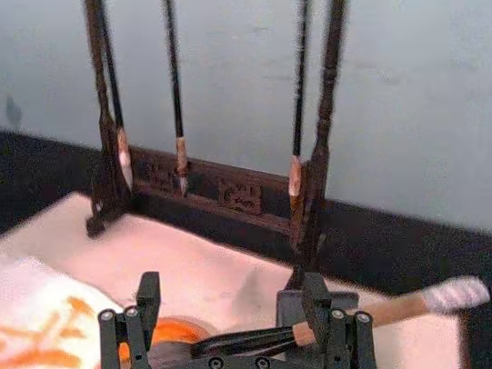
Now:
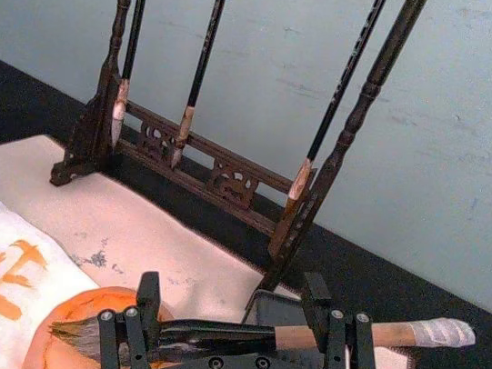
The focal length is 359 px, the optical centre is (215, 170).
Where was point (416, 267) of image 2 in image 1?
[461, 219]
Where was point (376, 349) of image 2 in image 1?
[423, 317]
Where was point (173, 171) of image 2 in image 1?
[186, 197]
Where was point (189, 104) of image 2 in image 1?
[178, 134]
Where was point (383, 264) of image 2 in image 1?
[423, 225]
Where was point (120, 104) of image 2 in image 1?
[123, 152]
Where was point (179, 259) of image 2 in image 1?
[213, 276]
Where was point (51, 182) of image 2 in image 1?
[88, 235]
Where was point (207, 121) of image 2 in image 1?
[215, 135]
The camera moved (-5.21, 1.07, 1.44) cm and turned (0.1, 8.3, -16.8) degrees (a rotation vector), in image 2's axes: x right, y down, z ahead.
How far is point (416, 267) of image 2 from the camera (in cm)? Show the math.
Match in image 1: (461, 219)
Lens distortion: small
With the camera's turn undone = (461, 219) rotated by (-0.1, -8.3, 16.8) degrees = (370, 272)
Parallax in x = 370 - 416 = -46 px
Pixels from centre = 370 - 215 = 155 px
Depth = (focal length * move right - pixels from centre * move ahead) / parallax = (359 * (-5.21) - 155 * 1.44) / (-46) = (-1870.39 - 223.2) / (-46) = -2093.59 / (-46) = 45.5 cm
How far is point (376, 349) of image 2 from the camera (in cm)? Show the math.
Match in image 1: (423, 317)
Lens distortion: small
With the camera's turn undone = (423, 317) rotated by (-0.1, -8.3, 16.8) degrees = (312, 352)
Parallax in x = 312 - 376 = -64 px
Pixels from centre = 312 - 215 = 97 px
Depth = (focal length * move right - pixels from centre * move ahead) / parallax = (359 * (-5.21) - 97 * 1.44) / (-64) = (-1870.39 - 139.68) / (-64) = -2010.07 / (-64) = 31.4 cm
